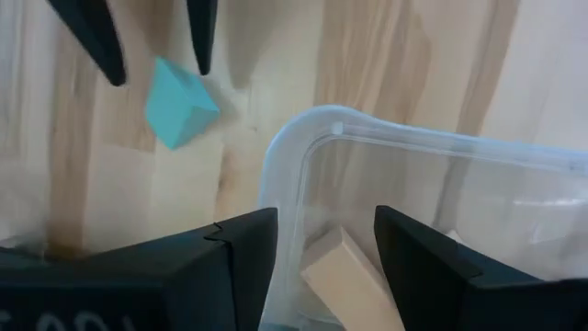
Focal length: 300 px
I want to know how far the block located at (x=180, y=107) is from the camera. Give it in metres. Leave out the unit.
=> 0.165
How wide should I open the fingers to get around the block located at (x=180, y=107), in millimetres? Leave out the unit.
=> 39
